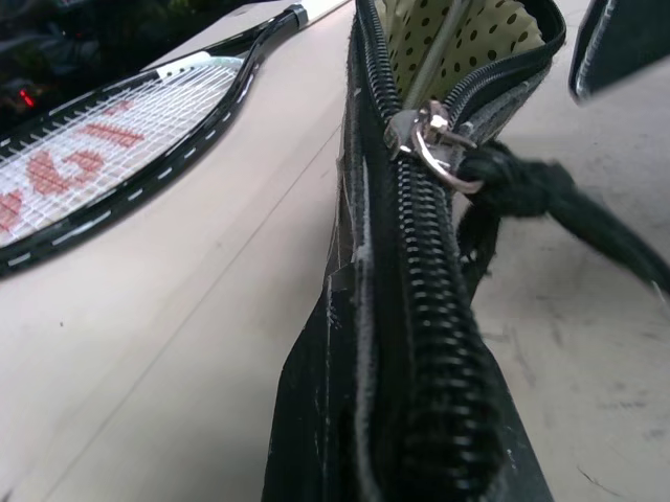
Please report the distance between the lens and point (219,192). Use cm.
about 30.7 cm
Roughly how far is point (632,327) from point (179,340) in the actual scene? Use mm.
about 206 mm
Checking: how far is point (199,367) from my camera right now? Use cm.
about 19.8 cm
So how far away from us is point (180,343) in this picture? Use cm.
about 21.1 cm
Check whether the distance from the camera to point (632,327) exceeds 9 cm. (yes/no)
yes
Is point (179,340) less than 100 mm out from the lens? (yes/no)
no
